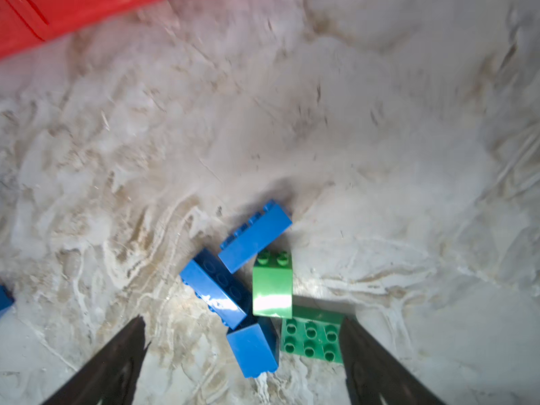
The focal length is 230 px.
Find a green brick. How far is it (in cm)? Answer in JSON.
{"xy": [273, 265], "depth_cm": 18.3}
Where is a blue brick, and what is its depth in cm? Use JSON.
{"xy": [226, 297], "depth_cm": 18.9}
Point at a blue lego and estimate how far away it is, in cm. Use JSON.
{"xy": [269, 223], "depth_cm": 17.7}
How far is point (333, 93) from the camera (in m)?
0.19
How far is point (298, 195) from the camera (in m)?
0.20
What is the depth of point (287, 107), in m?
0.20
